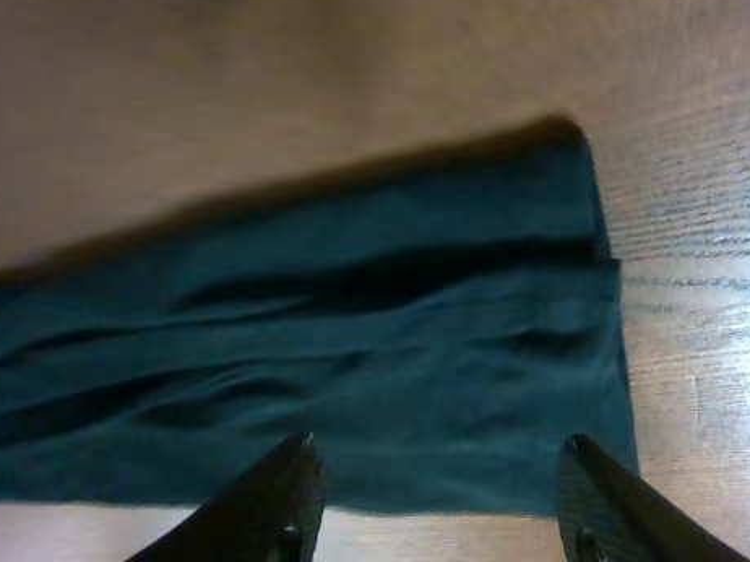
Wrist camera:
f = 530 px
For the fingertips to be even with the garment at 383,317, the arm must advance 9.5 cm.
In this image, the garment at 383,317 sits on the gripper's left.
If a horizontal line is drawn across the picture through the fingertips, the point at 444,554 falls below it.
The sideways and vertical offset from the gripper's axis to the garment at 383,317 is 2.0 cm to the left and 2.5 cm down.
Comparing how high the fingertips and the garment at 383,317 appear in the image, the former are lower.
